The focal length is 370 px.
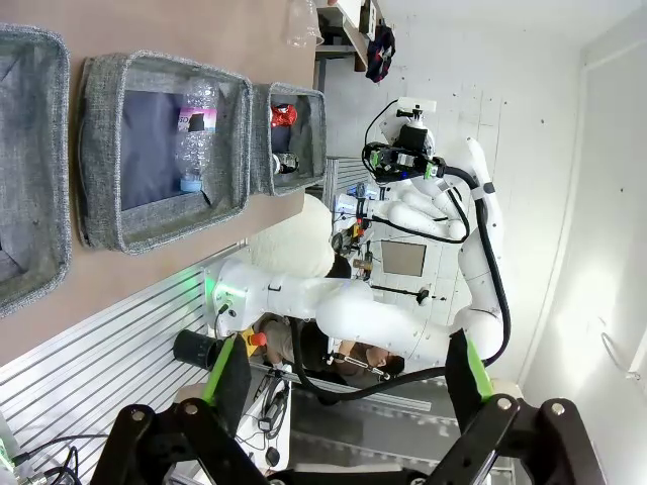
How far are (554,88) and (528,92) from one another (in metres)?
0.289

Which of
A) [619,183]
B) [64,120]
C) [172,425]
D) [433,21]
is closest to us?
[172,425]

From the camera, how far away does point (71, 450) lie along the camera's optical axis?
468 millimetres

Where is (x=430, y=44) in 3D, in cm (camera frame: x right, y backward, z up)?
(100.0, -309.7, 198.1)

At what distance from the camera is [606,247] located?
7.313 ft

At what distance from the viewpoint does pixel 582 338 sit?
94.78 inches

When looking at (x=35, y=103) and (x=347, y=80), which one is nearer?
(x=35, y=103)

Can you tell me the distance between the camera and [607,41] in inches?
79.01

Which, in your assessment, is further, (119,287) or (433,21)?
(433,21)

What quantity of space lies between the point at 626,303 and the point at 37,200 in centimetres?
276.3

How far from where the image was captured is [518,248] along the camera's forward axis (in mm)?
3350

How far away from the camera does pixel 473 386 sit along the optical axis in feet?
0.374

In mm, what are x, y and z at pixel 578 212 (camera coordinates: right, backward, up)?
(2327, -2831, 330)

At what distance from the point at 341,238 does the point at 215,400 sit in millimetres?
2033

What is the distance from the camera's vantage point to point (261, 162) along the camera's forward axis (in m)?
0.654

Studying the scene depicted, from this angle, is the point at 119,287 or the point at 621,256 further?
the point at 621,256

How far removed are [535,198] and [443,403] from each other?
2.384 metres

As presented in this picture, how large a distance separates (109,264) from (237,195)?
244mm

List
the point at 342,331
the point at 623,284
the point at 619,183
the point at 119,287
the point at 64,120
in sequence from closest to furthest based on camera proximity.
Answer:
the point at 64,120, the point at 119,287, the point at 342,331, the point at 623,284, the point at 619,183

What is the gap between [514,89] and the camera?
2959 millimetres

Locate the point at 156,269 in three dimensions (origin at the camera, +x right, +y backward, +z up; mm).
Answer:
(-256, -508, -31)

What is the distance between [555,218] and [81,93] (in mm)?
3807

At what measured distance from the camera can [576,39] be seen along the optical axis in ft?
7.958
